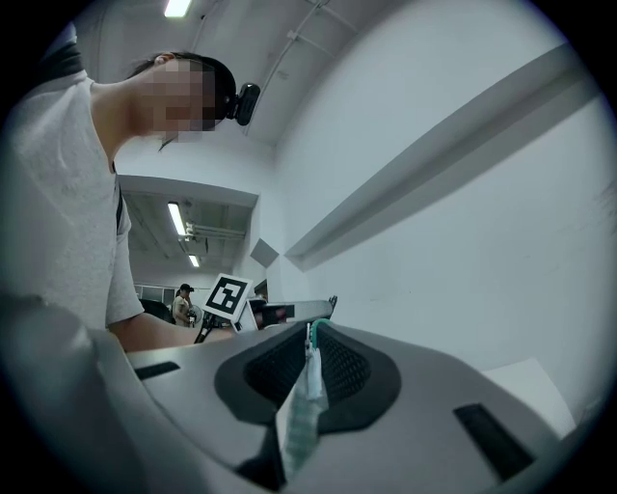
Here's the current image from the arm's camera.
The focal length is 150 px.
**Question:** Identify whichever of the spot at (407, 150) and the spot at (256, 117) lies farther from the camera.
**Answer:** the spot at (256, 117)

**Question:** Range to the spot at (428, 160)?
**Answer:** about 16.9 inches

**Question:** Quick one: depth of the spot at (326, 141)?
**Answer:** about 31.3 inches

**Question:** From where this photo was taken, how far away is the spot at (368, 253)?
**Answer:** about 27.2 inches

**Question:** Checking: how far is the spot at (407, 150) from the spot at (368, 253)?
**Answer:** about 18.6 inches

